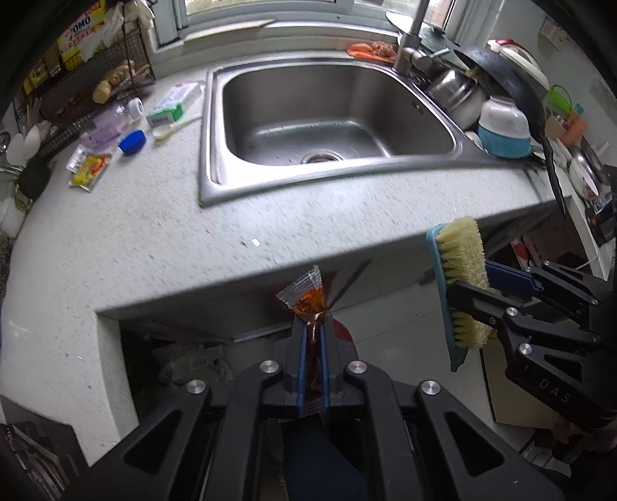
For the log: distance between pixel x=216, y=369 and pixel x=313, y=216 (mm)? No need to be exact. Number only. -> 688
What's the depth of pixel x=216, y=369 in this frame (mm)? No need to be exact. Number only. -> 680
how far apart pixel x=334, y=372 and pixel x=415, y=120
(Unit: mm) No need to be exact. Number only. -> 522
